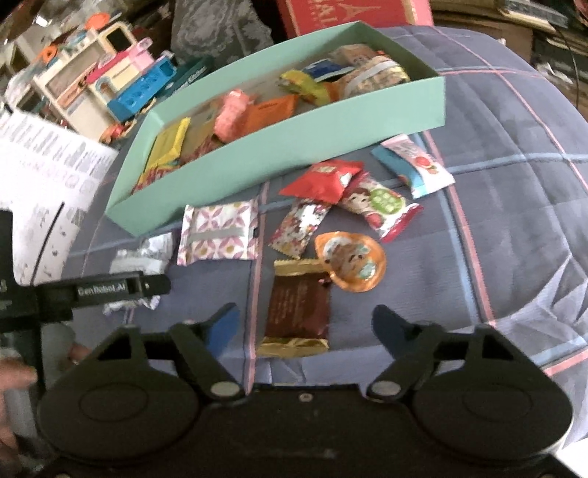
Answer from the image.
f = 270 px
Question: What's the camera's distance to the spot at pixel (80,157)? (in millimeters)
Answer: Roughly 503 mm.

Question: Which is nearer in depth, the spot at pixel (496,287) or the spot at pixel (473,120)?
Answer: The spot at pixel (496,287) is nearer.

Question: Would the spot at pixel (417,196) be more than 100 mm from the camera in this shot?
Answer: Yes.

